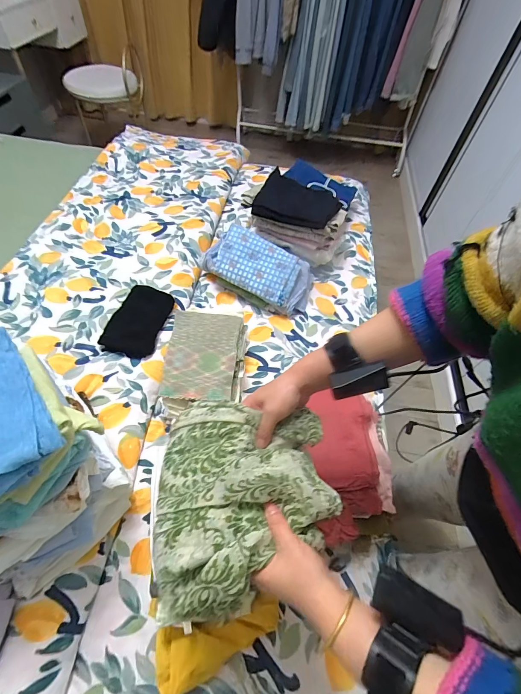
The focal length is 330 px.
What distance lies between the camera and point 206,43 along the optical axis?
1.66 m

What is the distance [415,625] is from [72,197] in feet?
4.20

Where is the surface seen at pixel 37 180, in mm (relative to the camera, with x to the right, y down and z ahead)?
(-741, -552, 1090)

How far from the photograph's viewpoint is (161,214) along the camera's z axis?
104.5 centimetres

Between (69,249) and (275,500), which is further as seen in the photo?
(69,249)

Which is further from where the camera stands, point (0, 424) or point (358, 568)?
point (358, 568)

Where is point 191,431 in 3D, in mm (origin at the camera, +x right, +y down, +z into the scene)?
(-89, 109, 421)

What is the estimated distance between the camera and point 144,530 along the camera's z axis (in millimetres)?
595

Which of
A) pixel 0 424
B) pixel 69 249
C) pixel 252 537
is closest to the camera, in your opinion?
pixel 252 537

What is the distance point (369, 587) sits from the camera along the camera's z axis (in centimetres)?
57.2

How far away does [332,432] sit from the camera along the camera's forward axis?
59.8cm

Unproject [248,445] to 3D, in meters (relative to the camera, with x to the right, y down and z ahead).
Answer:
(-0.015, 0.123, 0.409)

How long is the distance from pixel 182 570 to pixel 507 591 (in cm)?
41.2

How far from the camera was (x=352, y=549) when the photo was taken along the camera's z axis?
605mm

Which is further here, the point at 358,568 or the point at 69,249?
the point at 69,249

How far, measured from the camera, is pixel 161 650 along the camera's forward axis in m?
0.47

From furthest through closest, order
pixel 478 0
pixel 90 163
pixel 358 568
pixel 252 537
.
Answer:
pixel 478 0 > pixel 90 163 > pixel 358 568 > pixel 252 537

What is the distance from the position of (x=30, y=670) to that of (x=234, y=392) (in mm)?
512

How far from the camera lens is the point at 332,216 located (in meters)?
0.96

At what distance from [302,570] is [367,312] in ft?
2.44

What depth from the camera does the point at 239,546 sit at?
32.7 cm

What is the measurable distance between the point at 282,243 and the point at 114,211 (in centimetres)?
52.4

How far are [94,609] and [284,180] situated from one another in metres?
1.11
